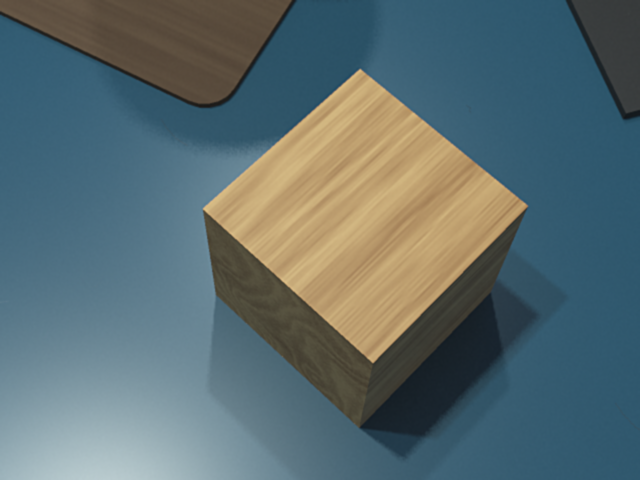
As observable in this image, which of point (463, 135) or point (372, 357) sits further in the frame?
point (463, 135)

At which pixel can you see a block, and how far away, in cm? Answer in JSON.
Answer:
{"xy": [359, 244], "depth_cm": 27.6}

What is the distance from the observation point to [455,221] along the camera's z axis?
0.916ft

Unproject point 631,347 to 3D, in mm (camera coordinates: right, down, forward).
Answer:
(89, 31, 327)

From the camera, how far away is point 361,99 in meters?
0.293

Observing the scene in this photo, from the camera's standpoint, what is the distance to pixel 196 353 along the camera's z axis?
1.059 feet

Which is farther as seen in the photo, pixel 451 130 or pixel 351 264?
pixel 451 130

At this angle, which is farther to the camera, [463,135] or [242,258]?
[463,135]

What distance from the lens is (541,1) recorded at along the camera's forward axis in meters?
0.376

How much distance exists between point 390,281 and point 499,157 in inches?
3.73

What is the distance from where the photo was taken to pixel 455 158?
0.940 feet

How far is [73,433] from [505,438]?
11.8 centimetres

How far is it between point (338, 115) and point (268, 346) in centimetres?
7.3

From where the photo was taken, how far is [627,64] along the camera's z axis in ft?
1.188

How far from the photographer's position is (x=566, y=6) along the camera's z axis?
37.5 centimetres

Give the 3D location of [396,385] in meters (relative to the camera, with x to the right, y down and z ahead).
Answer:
(0.021, 0.040, 0.315)

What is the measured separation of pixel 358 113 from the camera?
0.291 metres

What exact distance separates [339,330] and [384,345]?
0.036 feet
